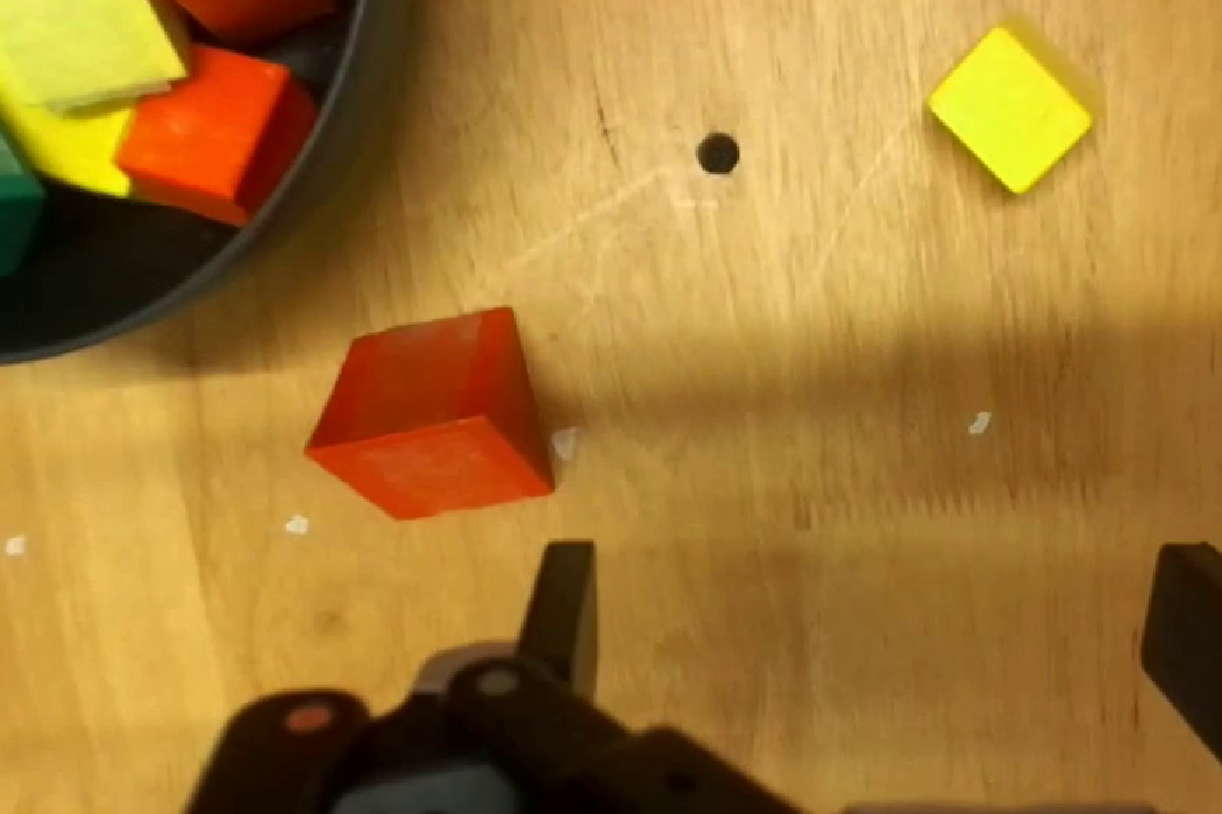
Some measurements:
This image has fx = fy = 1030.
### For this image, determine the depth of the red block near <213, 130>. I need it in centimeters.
21.7 cm

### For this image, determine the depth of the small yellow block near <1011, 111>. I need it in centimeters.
20.7 cm

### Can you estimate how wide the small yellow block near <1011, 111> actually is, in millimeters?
29 mm

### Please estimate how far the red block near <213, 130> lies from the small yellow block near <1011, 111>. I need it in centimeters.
16.5 cm

